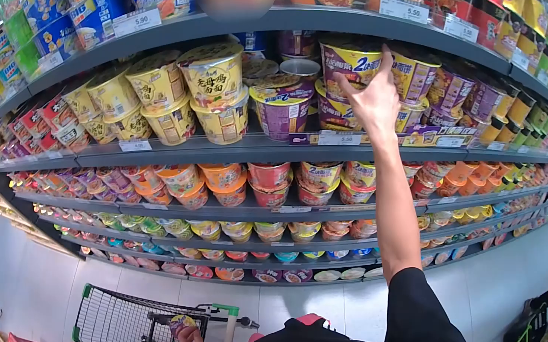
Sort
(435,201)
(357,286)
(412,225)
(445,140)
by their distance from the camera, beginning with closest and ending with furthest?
(412,225) < (445,140) < (435,201) < (357,286)

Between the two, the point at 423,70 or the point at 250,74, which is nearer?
the point at 423,70

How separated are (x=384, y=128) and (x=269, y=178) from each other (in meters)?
0.378

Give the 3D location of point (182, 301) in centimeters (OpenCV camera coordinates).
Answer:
(-64.5, 93.9, 136.4)

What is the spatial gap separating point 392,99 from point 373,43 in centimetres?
13.6

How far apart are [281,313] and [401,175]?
1369 mm

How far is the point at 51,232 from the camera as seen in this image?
1166 millimetres

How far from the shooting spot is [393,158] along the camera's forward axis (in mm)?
354

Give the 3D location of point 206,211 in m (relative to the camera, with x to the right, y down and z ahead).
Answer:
(-0.224, 0.134, 0.735)

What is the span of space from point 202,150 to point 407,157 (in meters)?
0.560

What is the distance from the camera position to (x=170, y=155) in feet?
1.869

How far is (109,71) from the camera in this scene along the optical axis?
433 millimetres

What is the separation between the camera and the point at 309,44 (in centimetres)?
56.0

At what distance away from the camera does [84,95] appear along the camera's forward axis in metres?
0.415

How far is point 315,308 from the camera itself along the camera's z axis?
1330mm

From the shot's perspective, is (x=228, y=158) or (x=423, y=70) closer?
(x=423, y=70)

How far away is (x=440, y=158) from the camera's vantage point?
563 millimetres

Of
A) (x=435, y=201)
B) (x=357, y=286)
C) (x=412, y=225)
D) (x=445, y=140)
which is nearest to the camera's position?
(x=412, y=225)

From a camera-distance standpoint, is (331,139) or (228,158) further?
(228,158)

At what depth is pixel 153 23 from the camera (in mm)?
284

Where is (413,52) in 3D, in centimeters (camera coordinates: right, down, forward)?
(31.0, -25.7, 38.6)

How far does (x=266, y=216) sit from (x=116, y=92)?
22.61 inches

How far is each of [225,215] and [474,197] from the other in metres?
1.049
